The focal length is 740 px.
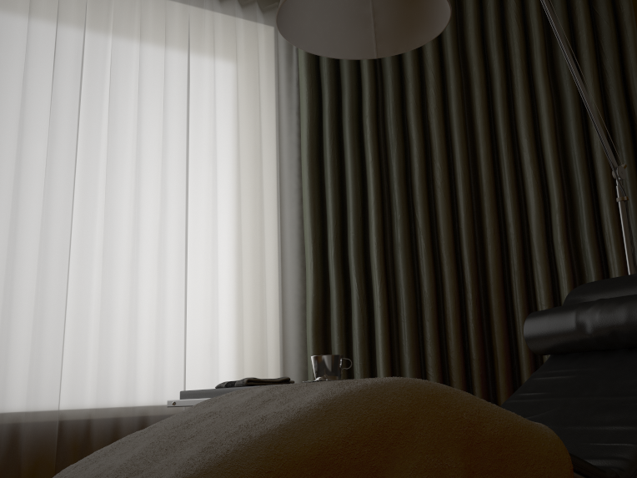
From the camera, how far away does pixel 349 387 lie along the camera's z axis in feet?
3.95

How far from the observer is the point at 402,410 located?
1.18 m

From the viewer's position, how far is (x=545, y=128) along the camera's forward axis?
3.07 m

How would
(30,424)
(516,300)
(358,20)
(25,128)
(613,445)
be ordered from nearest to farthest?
(613,445) → (358,20) → (30,424) → (25,128) → (516,300)

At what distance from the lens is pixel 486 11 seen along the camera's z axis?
325 centimetres

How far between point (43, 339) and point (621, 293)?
194 centimetres

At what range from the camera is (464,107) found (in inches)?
128

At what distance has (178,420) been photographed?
145 cm

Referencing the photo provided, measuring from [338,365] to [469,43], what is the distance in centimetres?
175

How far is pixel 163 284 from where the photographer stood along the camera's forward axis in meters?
2.93

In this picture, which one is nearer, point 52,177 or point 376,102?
point 52,177

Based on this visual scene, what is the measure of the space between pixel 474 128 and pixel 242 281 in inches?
47.3

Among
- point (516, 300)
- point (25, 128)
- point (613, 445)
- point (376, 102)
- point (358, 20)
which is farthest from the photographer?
point (376, 102)

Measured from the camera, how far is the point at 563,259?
295cm

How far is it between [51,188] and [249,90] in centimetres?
101

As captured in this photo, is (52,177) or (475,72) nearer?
(52,177)

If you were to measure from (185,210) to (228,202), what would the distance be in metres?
0.22

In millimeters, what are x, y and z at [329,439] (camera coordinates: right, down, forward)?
(17, 294, 1103)

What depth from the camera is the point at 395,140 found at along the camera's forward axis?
3187 mm

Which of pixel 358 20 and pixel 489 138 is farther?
pixel 489 138

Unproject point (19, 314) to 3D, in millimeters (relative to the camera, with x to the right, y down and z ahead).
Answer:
(-1057, 266, 2685)

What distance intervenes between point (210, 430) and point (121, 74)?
2.13 metres

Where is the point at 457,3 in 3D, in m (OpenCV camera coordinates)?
(0.65, -1.09, 3.35)
